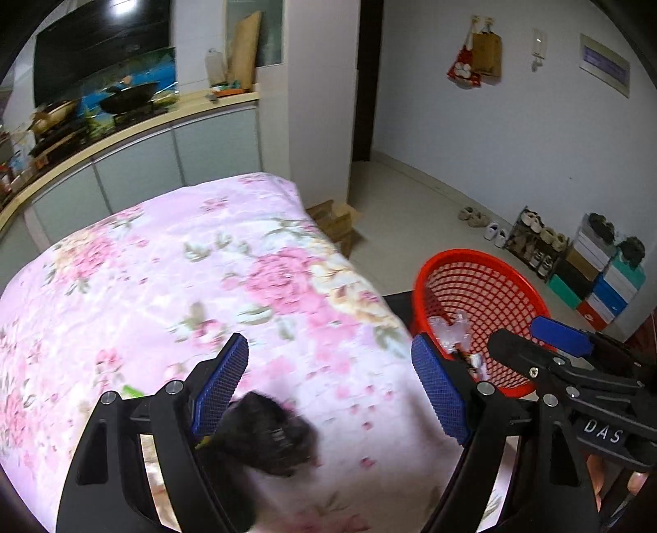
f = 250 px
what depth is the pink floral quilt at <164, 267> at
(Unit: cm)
24.0 cm
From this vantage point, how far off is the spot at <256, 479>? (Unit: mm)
115 mm
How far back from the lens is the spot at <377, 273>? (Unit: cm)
119.7 cm
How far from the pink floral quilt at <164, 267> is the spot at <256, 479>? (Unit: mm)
231 mm
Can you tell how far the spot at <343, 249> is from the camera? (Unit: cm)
118.6 cm
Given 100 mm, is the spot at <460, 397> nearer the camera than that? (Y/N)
Y
